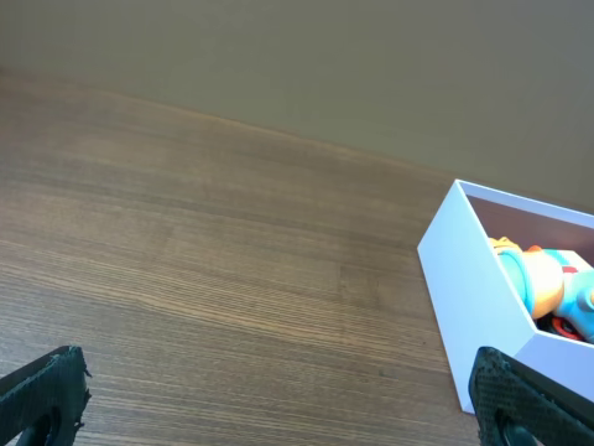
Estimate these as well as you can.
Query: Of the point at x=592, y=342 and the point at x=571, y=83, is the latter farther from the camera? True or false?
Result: True
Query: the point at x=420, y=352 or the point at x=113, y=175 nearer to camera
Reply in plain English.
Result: Of the point at x=113, y=175 and the point at x=420, y=352, the one nearer the lens is the point at x=420, y=352.
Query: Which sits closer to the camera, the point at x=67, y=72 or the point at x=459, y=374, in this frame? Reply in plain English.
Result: Of the point at x=67, y=72 and the point at x=459, y=374, nearest the camera position is the point at x=459, y=374.
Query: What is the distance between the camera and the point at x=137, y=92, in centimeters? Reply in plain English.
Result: The depth of the point at x=137, y=92 is 58.9cm.
